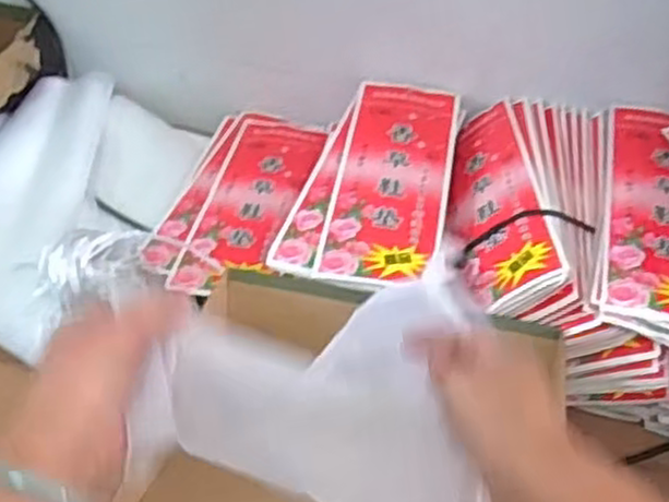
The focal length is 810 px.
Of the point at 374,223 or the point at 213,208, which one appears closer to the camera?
the point at 374,223

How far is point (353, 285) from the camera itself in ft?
2.585

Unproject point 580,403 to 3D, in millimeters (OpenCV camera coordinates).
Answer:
(249, 155, 809)

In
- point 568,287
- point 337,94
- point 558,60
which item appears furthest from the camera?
point 337,94

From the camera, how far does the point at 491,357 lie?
1.541ft

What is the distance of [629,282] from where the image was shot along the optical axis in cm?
71.7

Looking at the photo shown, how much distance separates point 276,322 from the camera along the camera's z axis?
78.3 centimetres

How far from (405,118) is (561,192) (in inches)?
8.19

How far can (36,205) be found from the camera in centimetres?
95.6

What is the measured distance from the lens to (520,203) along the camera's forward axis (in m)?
0.814

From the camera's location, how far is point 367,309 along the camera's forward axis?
0.753 metres

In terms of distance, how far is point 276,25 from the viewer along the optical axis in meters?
1.014

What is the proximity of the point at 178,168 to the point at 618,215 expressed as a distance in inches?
21.41

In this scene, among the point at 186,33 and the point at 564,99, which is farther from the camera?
the point at 186,33

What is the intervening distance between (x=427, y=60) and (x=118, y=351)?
0.647 meters

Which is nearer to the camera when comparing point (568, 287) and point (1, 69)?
point (568, 287)

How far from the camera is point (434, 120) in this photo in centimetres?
93.0

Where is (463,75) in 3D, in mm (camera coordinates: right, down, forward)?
(154, -209, 959)

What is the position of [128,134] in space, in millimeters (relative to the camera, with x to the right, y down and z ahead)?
(-262, -148, 1050)

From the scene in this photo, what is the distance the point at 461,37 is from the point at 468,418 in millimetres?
624

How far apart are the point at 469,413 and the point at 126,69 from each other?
83.2 cm

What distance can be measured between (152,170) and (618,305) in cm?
59.4

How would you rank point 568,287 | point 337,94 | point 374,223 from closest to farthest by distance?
1. point 568,287
2. point 374,223
3. point 337,94
